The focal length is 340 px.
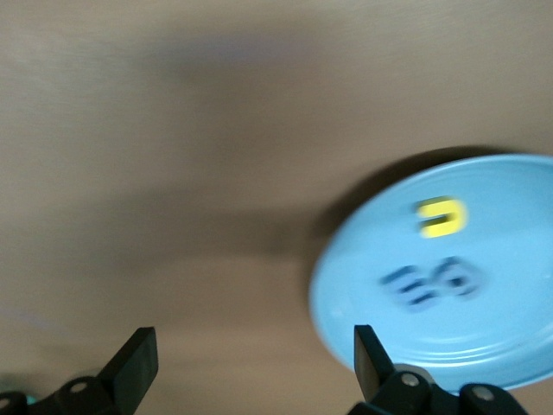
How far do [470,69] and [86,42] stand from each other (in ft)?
0.68

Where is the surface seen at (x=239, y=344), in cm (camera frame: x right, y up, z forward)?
(-3.4, -11.8, 29.1)

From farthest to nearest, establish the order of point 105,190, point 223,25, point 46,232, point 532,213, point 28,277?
point 28,277 → point 46,232 → point 105,190 → point 532,213 → point 223,25

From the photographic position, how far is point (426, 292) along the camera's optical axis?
9.30 inches

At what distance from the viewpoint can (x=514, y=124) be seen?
0.596 feet

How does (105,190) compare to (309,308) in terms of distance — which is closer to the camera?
(105,190)

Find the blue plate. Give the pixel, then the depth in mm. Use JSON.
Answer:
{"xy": [510, 364], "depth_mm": 249}

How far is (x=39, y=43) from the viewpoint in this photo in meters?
0.19

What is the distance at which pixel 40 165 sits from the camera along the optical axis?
225 millimetres

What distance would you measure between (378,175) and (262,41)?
0.333 feet

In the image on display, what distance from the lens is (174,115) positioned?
7.85 inches

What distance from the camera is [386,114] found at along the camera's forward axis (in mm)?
187

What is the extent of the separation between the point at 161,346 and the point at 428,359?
23.0 cm

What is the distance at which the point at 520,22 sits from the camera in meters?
0.16

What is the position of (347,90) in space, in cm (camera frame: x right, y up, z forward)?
(3.8, 6.5, 18.3)

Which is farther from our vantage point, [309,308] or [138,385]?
[309,308]

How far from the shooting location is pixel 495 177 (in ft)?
0.62

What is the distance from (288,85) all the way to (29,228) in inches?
8.77
